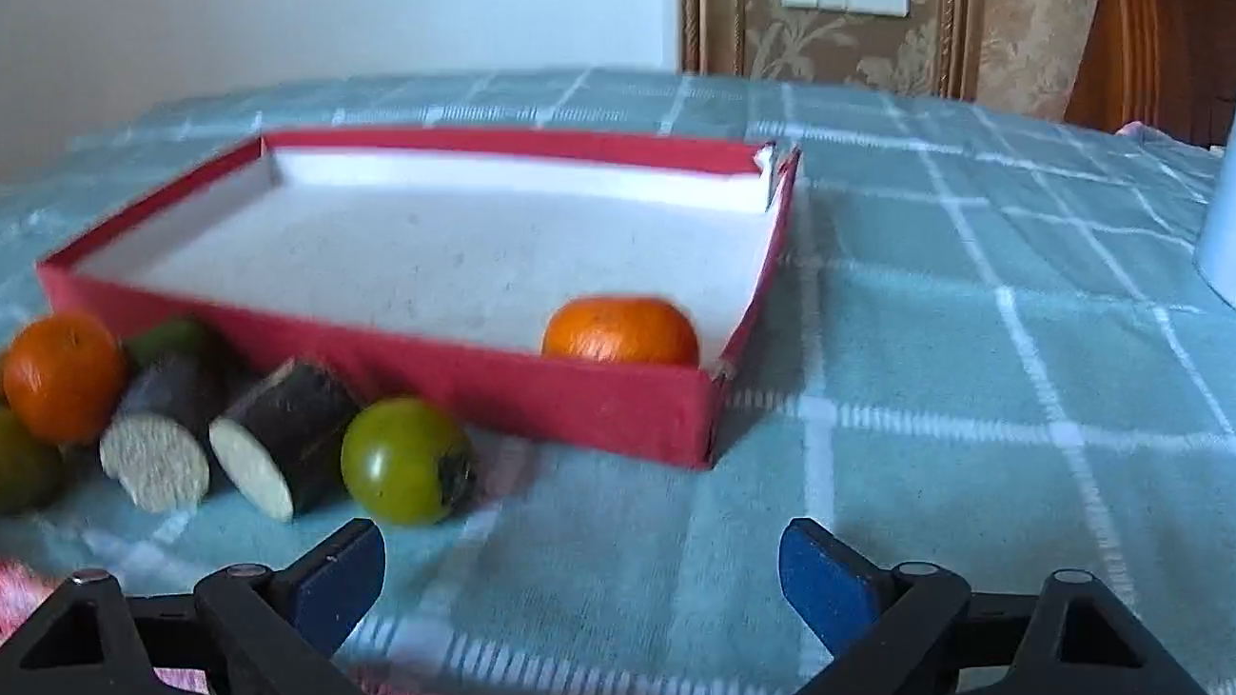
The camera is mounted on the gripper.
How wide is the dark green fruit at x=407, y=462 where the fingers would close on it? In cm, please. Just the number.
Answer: 3.4
